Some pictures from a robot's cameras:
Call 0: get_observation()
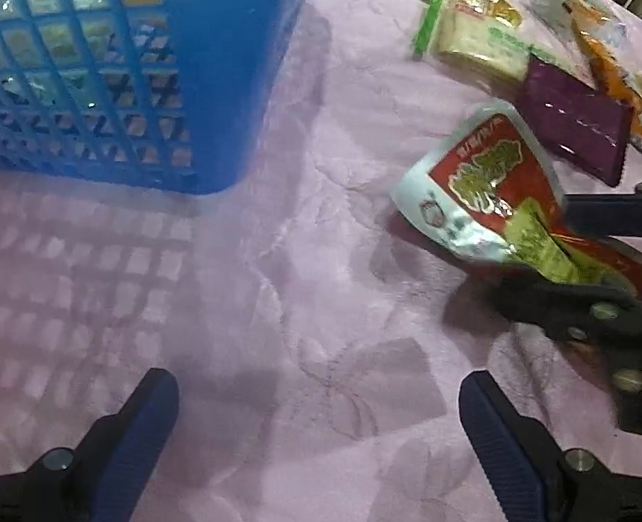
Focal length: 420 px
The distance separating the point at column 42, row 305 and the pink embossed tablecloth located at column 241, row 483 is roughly 8.9 cm.
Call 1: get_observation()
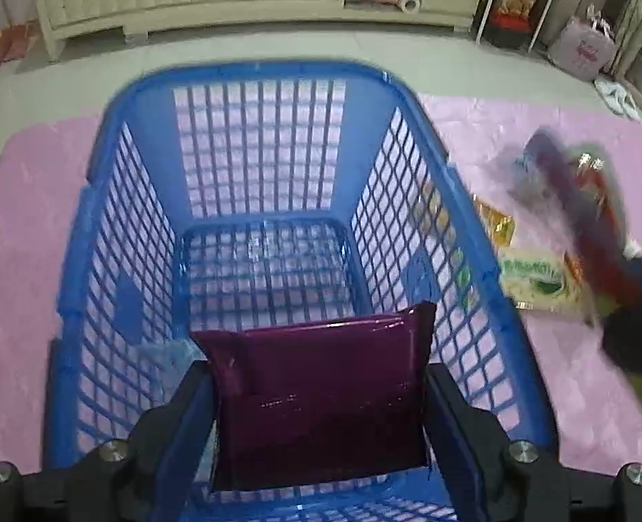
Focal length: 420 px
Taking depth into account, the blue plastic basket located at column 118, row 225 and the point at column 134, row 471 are 14.6 cm apart.
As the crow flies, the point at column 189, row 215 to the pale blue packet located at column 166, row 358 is 12.8 cm.
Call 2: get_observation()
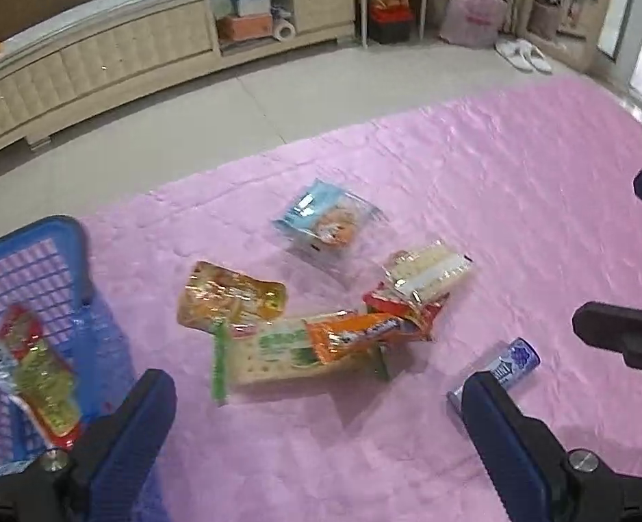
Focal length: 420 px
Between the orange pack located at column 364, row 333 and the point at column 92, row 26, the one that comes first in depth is the orange pack located at column 364, row 333.
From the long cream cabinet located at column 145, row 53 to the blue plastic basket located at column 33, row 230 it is 127.1 cm.
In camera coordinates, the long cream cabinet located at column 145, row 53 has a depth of 122.7 cm.
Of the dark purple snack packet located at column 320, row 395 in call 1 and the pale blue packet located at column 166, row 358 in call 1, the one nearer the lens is the dark purple snack packet.
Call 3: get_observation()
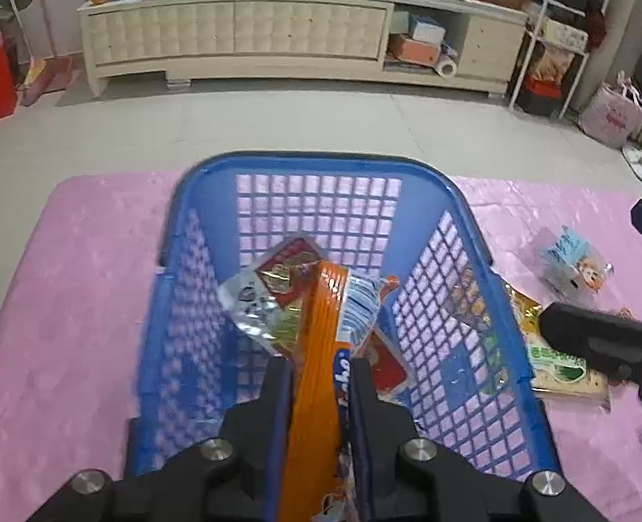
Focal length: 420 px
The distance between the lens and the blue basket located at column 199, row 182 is 23.6 cm.
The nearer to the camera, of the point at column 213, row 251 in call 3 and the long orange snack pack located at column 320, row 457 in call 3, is the long orange snack pack located at column 320, row 457 in call 3.
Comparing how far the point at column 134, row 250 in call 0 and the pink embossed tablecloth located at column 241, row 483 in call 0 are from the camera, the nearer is the pink embossed tablecloth located at column 241, row 483 in call 0.
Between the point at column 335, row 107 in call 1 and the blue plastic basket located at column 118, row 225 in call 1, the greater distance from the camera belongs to the point at column 335, row 107 in call 1.
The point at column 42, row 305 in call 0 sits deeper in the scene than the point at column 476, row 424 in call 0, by 2.3 cm.
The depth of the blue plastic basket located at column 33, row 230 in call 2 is 24.1 cm.
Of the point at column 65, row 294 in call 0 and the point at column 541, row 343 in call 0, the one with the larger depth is the point at column 541, row 343 in call 0.
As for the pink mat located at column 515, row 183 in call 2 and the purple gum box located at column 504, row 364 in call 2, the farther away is the pink mat.
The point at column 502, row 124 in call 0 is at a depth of 13.4 cm.
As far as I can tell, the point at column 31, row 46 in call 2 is 99.0 cm from the camera.
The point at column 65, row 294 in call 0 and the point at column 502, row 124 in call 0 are 16.3 cm apart.
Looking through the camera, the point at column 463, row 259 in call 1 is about 17.3 cm away.
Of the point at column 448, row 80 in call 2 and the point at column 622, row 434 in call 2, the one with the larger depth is the point at column 448, row 80 in call 2.
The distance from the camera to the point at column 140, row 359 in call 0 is 12.1 cm.
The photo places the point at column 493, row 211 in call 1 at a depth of 33.6 cm.
